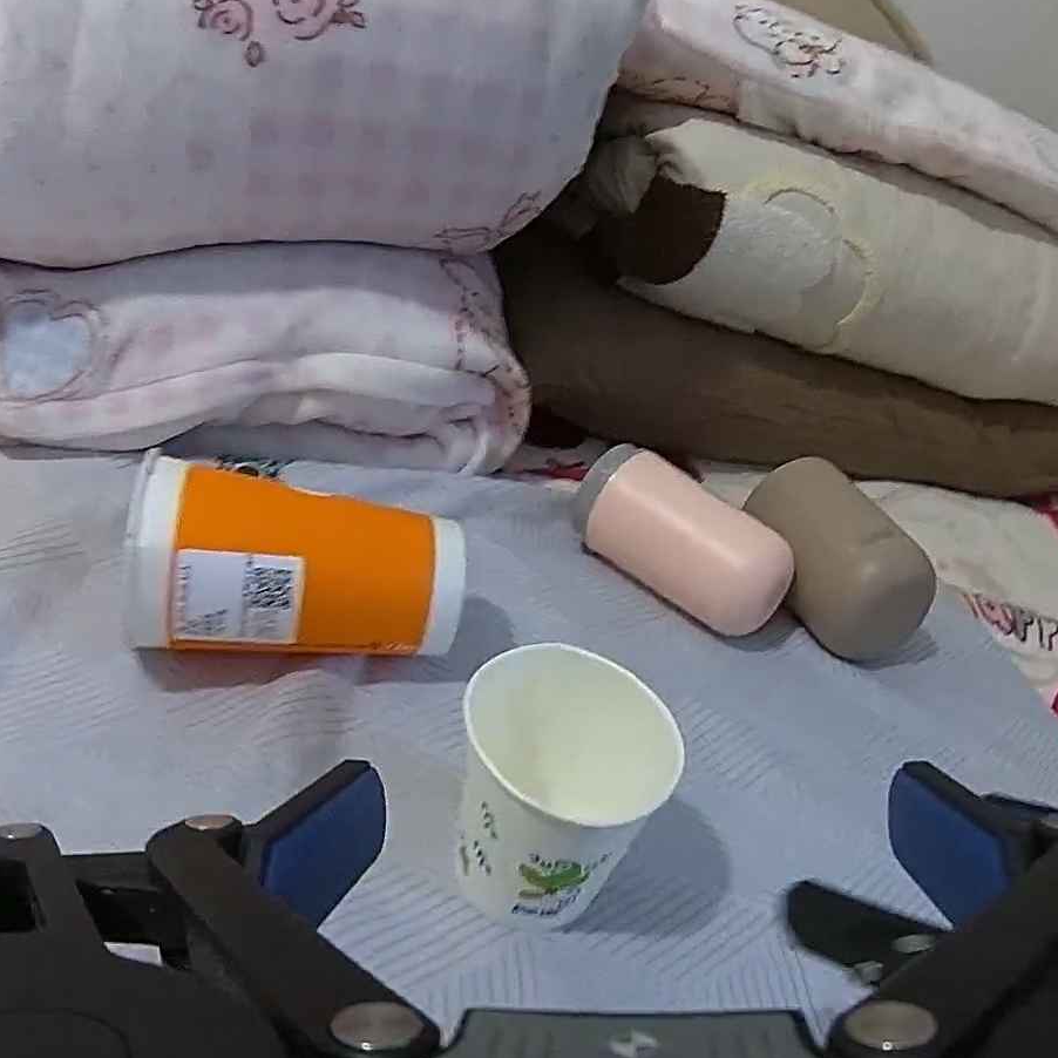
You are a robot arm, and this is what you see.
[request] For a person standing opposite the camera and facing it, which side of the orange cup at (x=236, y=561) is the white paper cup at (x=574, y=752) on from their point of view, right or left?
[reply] Left.
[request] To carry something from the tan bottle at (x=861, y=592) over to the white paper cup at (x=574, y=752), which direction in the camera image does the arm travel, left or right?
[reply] Left.
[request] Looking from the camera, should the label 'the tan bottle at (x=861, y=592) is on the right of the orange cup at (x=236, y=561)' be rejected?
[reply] No.
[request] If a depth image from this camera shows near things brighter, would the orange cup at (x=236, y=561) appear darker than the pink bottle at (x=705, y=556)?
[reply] No.
